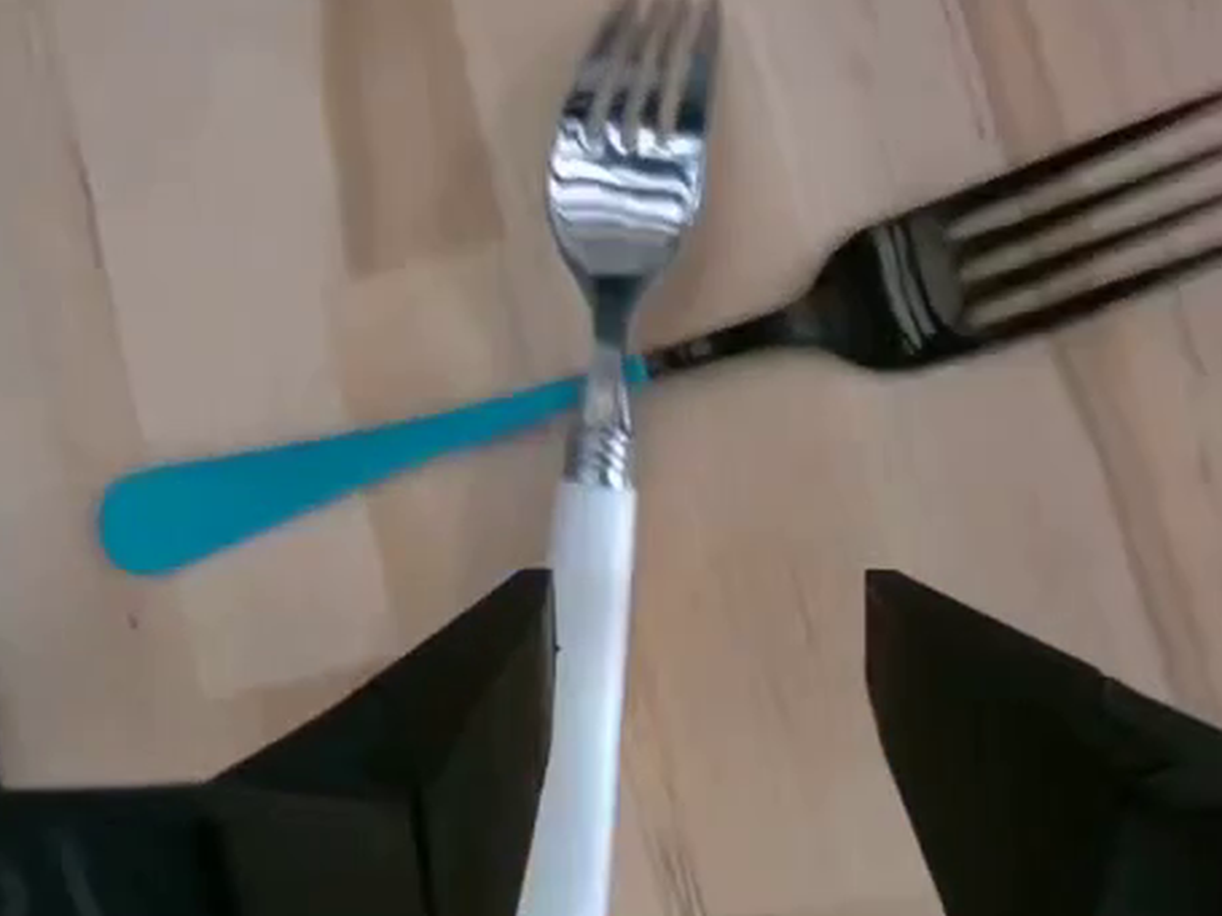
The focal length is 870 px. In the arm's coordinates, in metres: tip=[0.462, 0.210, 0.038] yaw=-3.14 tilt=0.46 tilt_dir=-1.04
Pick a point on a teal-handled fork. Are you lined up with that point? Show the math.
Teal-handled fork: pixel (909, 304)
Spot straight below the gripper: (752, 573)
Offset right in the picture ~ 0.025 m
Offset up in the picture ~ 0.043 m
Picture right, in the arm's axes = (cos(yaw), sin(yaw)) = (cos(-3.14), sin(-3.14)) = (-1.000, -0.002)
Picture up, in the arm's axes = (-sin(yaw), cos(yaw)) = (0.002, -1.000)
Move = offset right * picture right + offset up * picture up = 0.025 * (-1.000, -0.002) + 0.043 * (0.002, -1.000) = (-0.025, -0.043) m
Target = tip + move = (0.462, 0.210) + (-0.025, -0.043) = (0.437, 0.167) m
Length of the move = sqrt((-0.025)**2 + (-0.043)**2) = 0.050 m
Lined up (within 0.02 m)? 0.050 >= 0.02, so no
